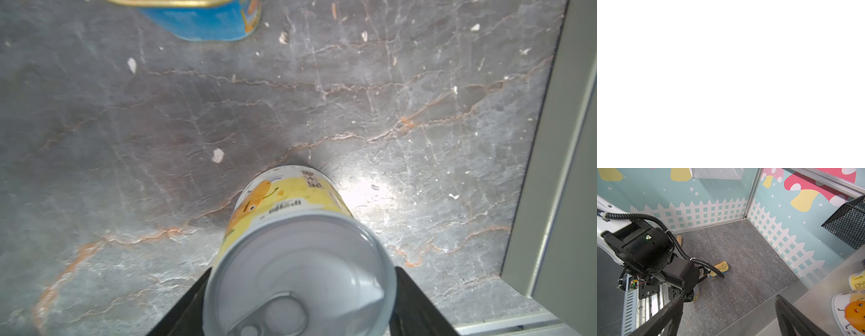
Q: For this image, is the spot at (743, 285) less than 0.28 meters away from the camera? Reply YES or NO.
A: NO.
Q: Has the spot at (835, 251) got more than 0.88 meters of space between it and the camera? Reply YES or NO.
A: NO.
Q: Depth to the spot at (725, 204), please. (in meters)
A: Somewhere near 0.743 meters.
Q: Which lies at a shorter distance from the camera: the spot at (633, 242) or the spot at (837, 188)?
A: Should be the spot at (633, 242).
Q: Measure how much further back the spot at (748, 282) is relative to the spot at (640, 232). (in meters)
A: 0.323 meters farther.
